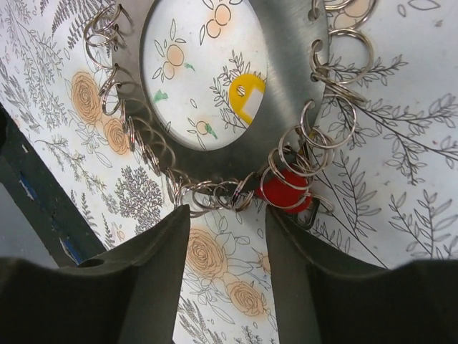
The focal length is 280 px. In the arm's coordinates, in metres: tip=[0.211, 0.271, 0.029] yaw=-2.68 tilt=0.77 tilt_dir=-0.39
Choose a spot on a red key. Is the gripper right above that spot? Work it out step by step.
Red key: at (282, 195)
Spot straight below the gripper: (237, 204)
Offset right in the image: about 0.026 m
Offset up in the image: about 0.013 m
Image right, in the arm's axes = (cos(yaw), sin(yaw)) = (cos(-2.68), sin(-2.68)) = (-0.895, -0.445)
Image up, in the arm's axes = (-sin(yaw), cos(yaw)) = (0.445, -0.895)
Move = offset right * image right + offset up * image up = 0.026 * (-0.895, -0.445) + 0.013 * (0.445, -0.895) = (-0.017, -0.023) m
Goal = tip + move = (0.211, 0.271) + (-0.017, -0.023) = (0.194, 0.248) m
Distance to move = sqrt((-0.017)^2 + (-0.023)^2) = 0.029 m
Lined up (within 0.02 m)? 0.029 >= 0.02, so no
